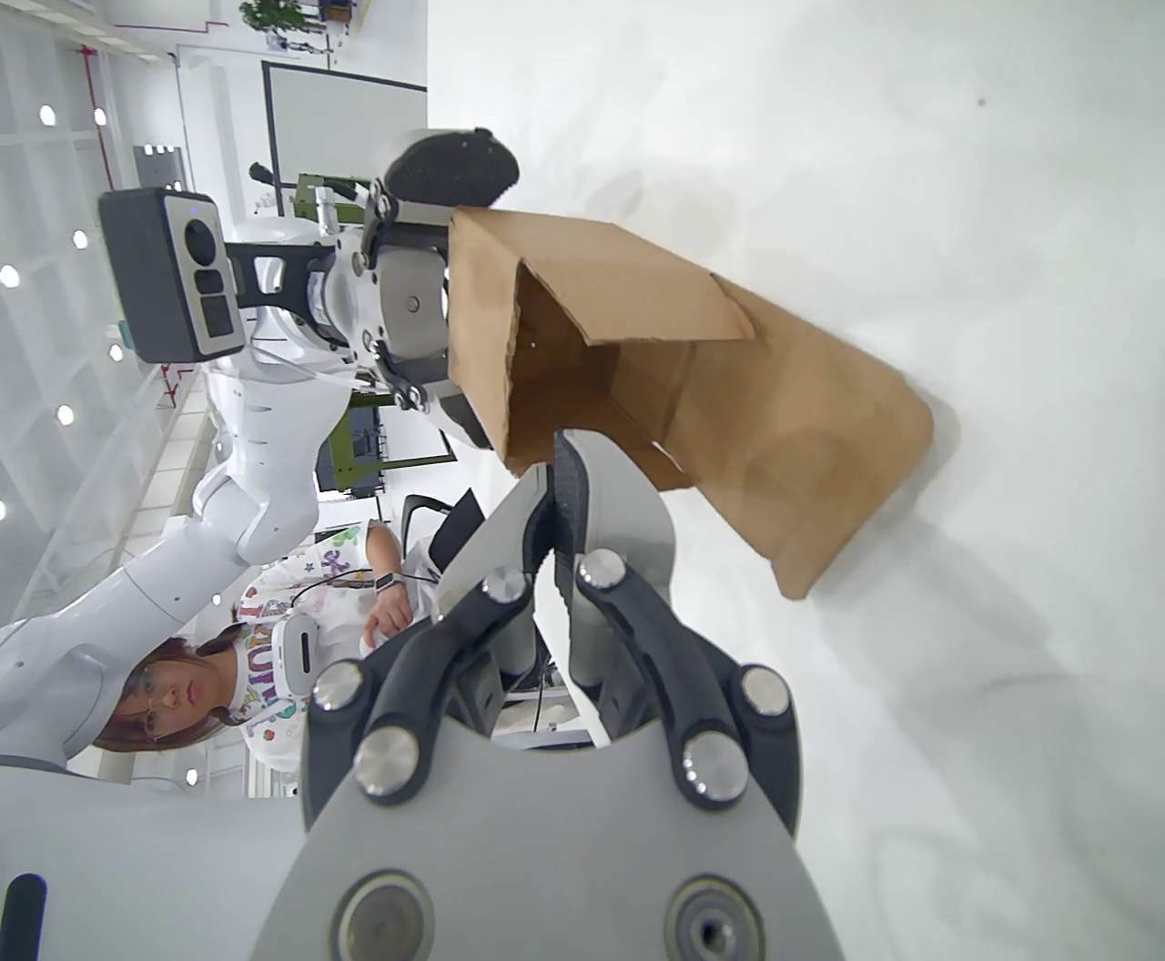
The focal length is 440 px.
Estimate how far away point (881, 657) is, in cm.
12.8
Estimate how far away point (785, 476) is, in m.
0.143
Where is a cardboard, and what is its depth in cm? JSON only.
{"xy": [641, 381], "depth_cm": 20.4}
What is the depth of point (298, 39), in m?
3.392
